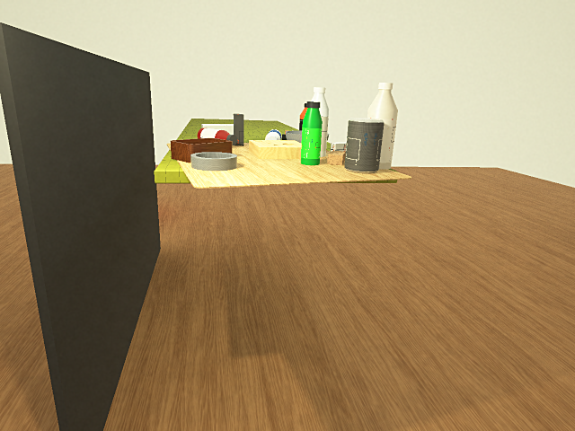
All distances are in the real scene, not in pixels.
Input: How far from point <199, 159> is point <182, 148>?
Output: 4.2 inches
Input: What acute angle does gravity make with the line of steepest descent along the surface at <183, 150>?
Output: 0°
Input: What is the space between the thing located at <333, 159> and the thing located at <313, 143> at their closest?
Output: 0.7 inches
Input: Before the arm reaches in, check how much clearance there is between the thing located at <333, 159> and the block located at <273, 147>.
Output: 2.0 inches
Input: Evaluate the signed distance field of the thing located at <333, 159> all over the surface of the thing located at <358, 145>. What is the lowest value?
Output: 1.1 inches
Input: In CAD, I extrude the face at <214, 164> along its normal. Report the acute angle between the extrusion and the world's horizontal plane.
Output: 0°
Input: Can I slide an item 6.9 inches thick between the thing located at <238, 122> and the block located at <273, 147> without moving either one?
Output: no
